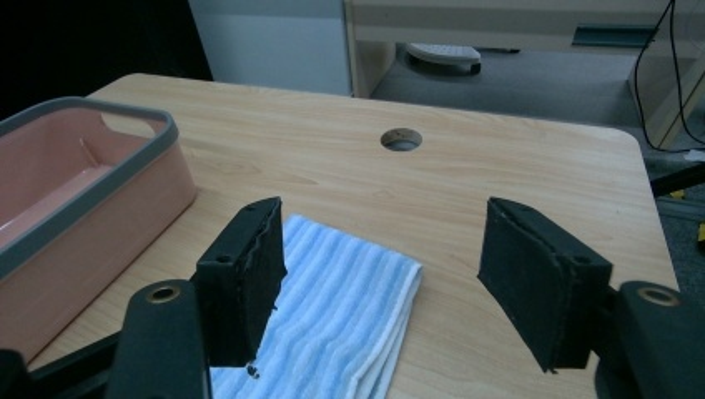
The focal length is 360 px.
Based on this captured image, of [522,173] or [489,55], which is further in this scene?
[489,55]

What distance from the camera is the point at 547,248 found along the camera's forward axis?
0.238 feet

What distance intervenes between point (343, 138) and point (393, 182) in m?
0.103

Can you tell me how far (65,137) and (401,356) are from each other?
1.413 feet

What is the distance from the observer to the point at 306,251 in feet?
0.937

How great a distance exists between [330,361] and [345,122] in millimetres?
321

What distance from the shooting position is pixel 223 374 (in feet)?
0.743

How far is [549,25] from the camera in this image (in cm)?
118.4

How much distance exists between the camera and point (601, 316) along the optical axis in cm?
6.6

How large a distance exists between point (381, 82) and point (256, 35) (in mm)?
643

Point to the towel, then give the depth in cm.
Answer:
(333, 325), 24.7 cm

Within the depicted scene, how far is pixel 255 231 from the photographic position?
0.080 metres

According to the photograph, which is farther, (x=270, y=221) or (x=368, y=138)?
(x=368, y=138)

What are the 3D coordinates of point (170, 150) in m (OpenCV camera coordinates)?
(-0.166, -0.045, 0.330)

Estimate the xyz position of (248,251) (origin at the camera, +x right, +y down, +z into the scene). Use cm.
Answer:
(-2.1, 1.1, 7.4)

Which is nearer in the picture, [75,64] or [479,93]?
[75,64]

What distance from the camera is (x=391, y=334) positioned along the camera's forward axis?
24.2 centimetres

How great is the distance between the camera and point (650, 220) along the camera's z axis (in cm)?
31.0
